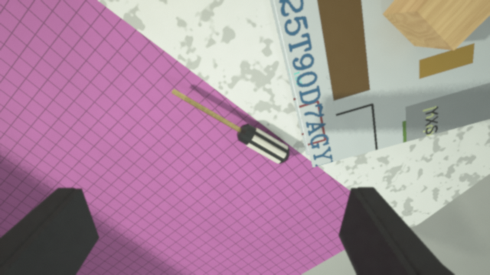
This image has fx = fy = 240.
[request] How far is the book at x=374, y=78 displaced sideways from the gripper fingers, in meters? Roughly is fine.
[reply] right: 0.10 meters
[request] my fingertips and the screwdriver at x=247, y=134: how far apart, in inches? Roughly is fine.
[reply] approximately 4 inches
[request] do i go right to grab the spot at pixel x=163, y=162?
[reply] no
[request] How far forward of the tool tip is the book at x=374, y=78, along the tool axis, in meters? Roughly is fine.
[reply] approximately 0.09 meters
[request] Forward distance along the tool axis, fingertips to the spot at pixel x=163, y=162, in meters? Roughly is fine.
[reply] approximately 0.11 meters
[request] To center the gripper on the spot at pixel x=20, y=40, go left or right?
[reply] left
